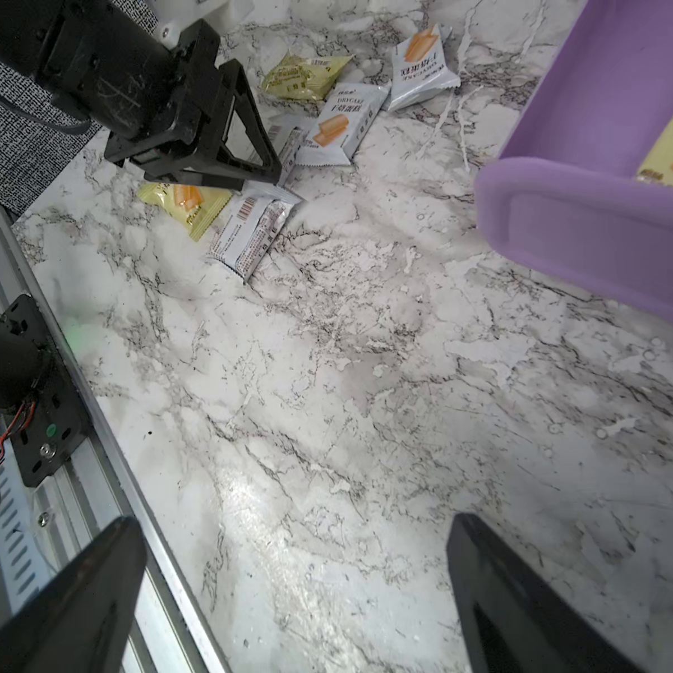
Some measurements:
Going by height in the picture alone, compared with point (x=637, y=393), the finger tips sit lower.
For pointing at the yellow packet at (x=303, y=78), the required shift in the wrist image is up.
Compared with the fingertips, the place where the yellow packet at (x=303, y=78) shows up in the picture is higher.
